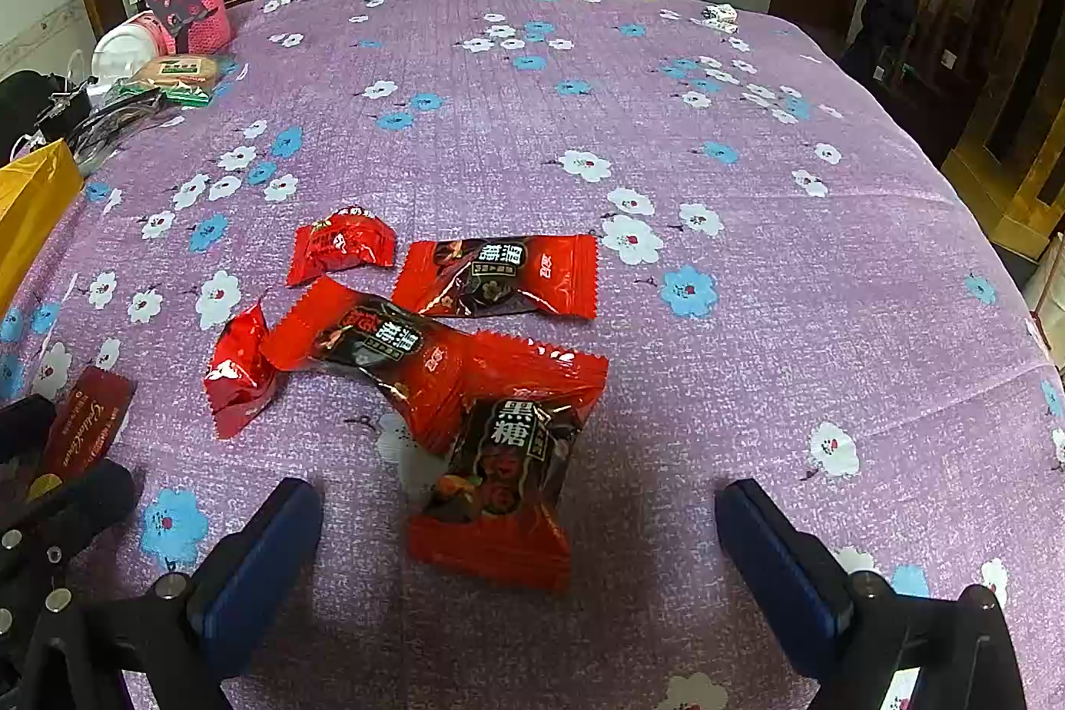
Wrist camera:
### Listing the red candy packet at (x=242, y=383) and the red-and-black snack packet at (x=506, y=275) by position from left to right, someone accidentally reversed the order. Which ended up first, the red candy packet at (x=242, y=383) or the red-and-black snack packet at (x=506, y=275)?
the red-and-black snack packet

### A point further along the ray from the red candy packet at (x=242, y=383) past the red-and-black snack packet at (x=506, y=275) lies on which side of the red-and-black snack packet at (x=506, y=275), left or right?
right

